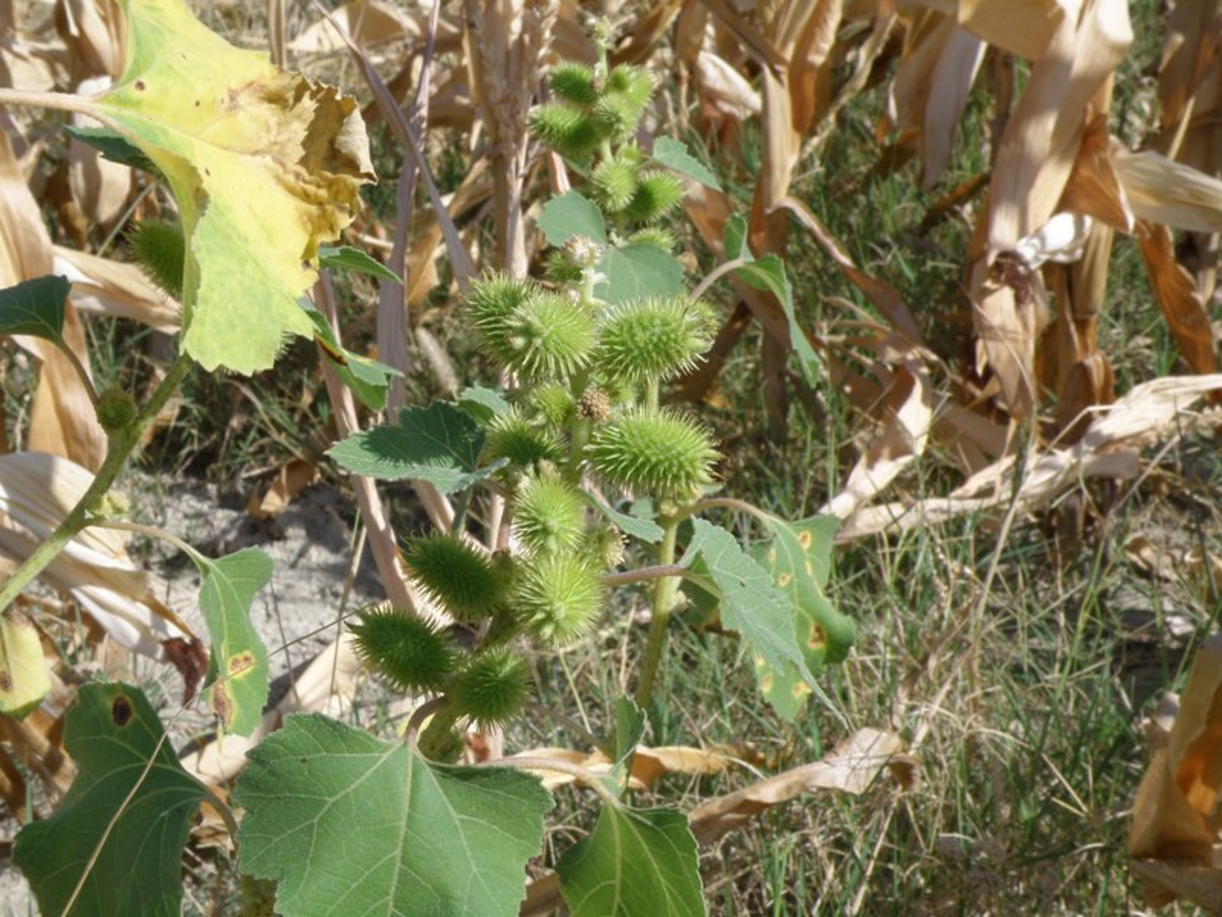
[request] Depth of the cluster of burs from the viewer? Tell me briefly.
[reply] Roughly 0.466 m.
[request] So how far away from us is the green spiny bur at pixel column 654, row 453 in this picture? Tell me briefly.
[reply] Estimated at 0.456 m.
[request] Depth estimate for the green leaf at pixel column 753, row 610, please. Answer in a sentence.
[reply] I'd say 0.443 m.
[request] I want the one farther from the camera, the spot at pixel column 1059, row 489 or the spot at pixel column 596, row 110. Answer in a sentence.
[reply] The more distant is the spot at pixel column 1059, row 489.
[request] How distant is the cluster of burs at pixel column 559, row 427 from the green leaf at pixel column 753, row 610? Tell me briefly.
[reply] Around 0.059 m, point to point.
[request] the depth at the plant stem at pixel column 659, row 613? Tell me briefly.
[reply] Roughly 0.530 m.
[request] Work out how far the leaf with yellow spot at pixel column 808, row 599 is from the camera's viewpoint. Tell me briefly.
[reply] Looks like 0.557 m.
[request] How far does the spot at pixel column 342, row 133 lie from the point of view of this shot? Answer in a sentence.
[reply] It's about 0.418 m away.
